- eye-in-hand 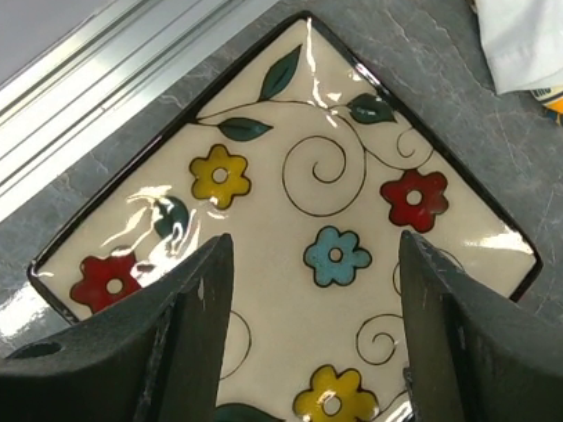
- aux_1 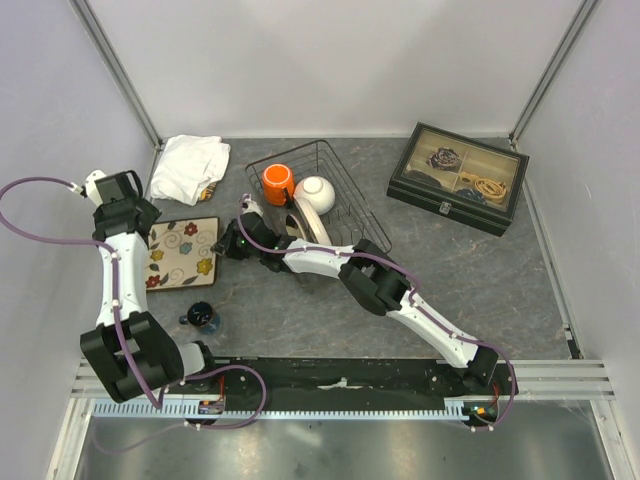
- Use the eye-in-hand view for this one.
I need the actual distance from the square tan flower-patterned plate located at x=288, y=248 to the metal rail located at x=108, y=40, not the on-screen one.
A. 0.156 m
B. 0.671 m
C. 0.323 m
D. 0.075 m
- A
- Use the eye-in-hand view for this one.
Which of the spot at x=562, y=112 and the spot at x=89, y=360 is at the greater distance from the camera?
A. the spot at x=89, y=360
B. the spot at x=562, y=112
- B
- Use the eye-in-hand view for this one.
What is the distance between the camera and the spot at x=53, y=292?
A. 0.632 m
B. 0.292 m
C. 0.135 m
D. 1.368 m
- B
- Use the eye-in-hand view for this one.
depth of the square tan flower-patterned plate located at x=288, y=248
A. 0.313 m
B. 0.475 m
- A
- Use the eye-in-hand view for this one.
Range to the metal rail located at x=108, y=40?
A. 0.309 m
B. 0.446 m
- A
